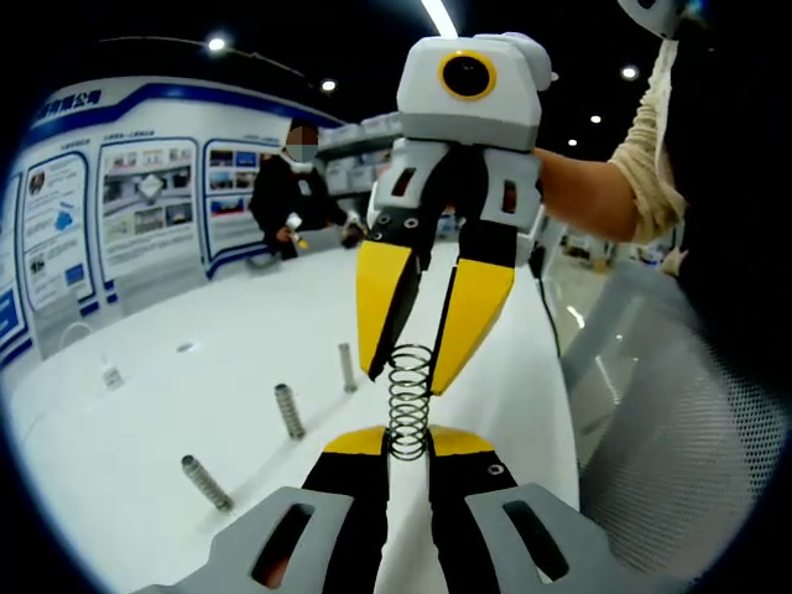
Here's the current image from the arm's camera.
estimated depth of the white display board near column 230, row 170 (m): 1.783
